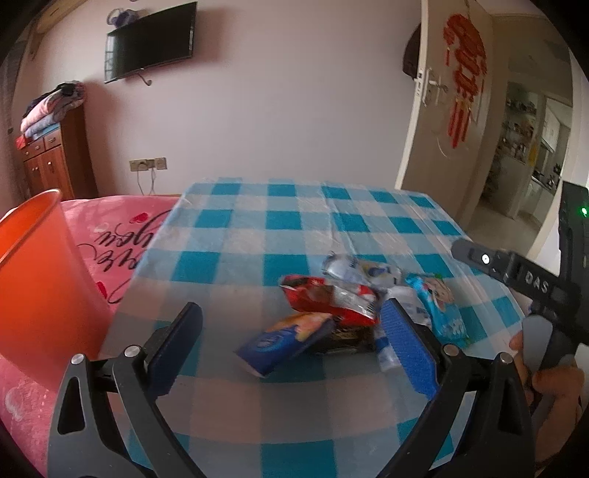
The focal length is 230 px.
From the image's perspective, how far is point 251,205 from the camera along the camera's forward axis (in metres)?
0.39

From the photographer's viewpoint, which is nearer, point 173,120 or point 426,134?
point 426,134

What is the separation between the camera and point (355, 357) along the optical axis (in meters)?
0.19

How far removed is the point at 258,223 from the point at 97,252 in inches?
16.73

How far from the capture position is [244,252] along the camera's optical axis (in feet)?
0.96

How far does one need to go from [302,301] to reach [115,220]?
59.5cm

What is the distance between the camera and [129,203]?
1.864 feet

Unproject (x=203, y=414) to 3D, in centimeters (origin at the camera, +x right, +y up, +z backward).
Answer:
(-7.1, -14.1, -13.1)

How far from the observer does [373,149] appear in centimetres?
135.9

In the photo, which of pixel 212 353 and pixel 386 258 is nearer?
pixel 212 353

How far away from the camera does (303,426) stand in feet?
0.44

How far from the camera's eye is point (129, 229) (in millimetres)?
474

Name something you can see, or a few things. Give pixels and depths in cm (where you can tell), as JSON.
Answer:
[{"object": "light blue cartoon packet", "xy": [442, 313], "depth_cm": 19.0}, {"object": "open door", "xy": [445, 121], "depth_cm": 90.1}, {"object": "pink bed cover", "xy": [125, 235], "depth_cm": 45.3}, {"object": "orange bucket", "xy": [33, 287]}, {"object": "red packet", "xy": [328, 302], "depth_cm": 21.6}, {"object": "wooden cabinet", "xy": [55, 158]}]

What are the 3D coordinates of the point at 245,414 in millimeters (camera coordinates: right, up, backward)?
(-36, -138, -138)

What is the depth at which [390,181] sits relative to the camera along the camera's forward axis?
150.7cm

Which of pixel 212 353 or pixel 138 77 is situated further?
pixel 138 77

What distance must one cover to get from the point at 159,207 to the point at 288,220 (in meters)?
0.43

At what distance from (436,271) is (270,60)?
136.4cm
